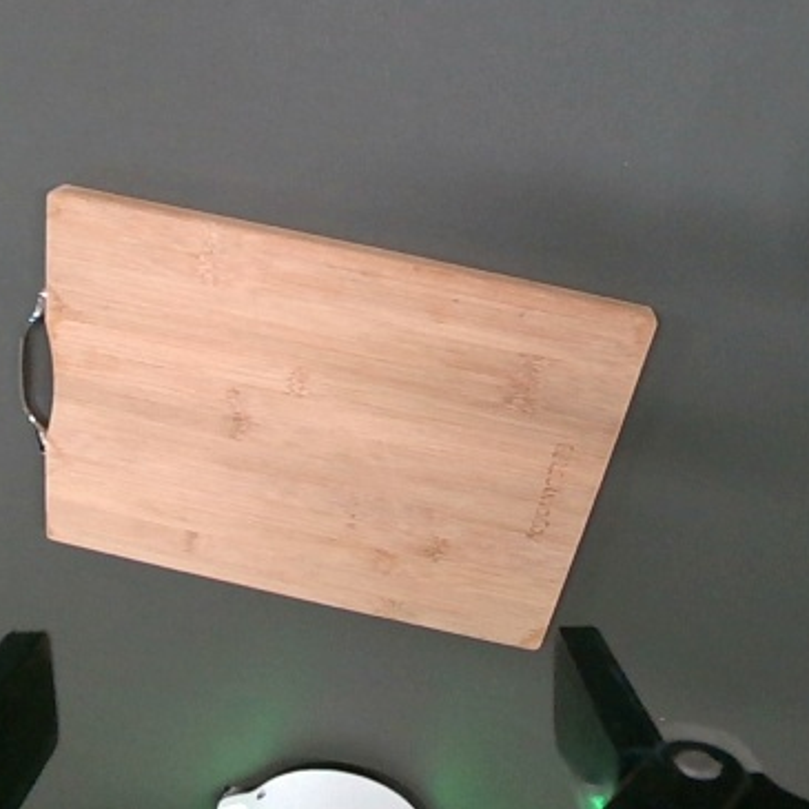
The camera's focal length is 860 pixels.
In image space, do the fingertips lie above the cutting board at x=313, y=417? No.
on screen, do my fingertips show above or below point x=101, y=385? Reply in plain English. The fingertips appear below point x=101, y=385 in the image.
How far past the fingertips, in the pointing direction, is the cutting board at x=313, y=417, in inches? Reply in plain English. Along the gripper's pointing direction, the cutting board lies ahead of the fingertips by 13.1 inches.
